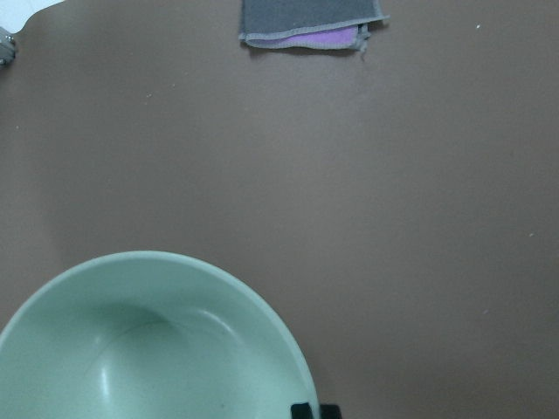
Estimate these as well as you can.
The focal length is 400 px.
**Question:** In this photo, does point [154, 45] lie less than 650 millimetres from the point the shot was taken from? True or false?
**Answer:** True.

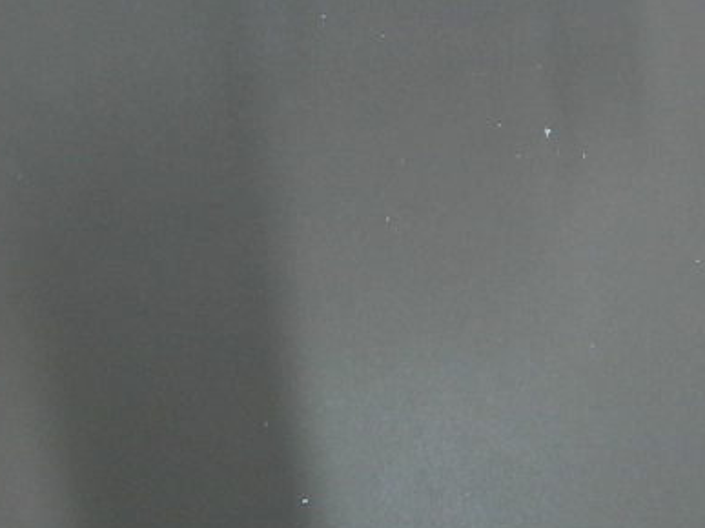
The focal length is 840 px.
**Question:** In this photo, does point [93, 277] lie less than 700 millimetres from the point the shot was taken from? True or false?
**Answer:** True.

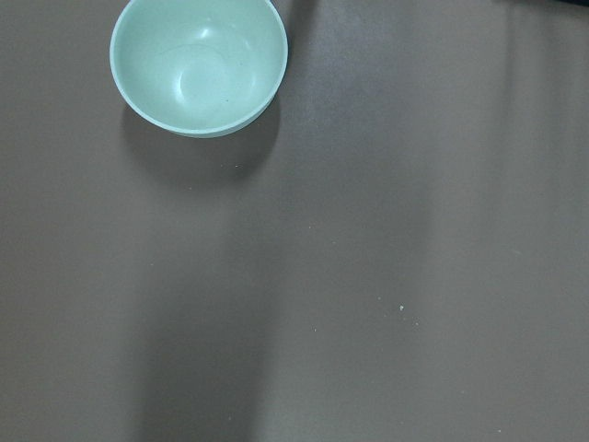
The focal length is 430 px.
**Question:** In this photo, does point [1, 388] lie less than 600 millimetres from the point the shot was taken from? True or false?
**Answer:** True.

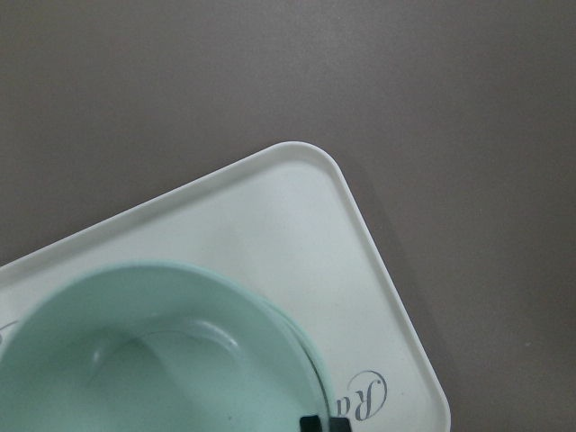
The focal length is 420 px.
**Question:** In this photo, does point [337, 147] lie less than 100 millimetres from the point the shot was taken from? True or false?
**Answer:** False.

